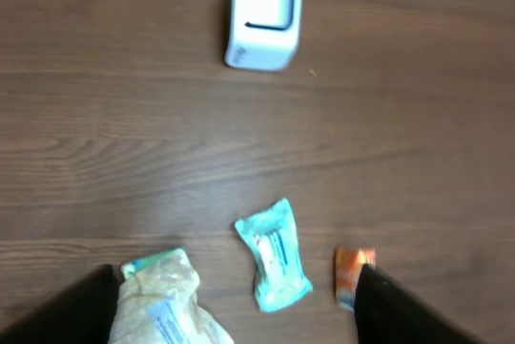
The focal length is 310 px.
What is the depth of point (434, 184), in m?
0.484
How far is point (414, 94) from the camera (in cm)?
50.6
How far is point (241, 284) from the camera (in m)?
0.399
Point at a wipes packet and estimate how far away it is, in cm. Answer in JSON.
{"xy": [266, 229], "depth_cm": 39.0}
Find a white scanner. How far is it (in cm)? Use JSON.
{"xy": [264, 25], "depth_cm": 39.4}
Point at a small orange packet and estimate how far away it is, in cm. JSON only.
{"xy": [351, 258], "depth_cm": 40.1}
